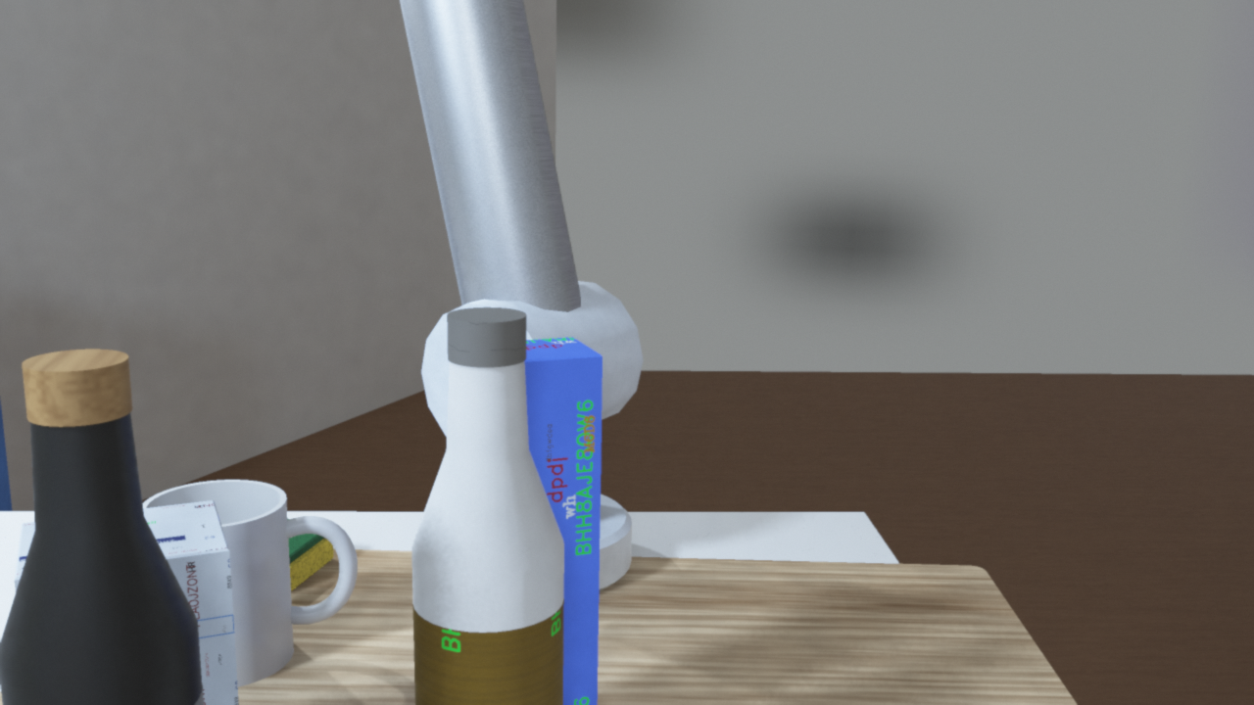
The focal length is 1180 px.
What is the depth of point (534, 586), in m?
0.45
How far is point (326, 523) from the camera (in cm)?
64.6
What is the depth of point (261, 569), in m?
0.62
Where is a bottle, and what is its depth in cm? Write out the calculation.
Position in the image: (488, 536)
Endpoints: (426, 506), (550, 506)
Apparent span = 550 - 426 = 124 px
Real span ~ 4.7 cm
Depth = focal length * real span / apparent span = 1180 * 4.7 / 124 = 44.7 cm
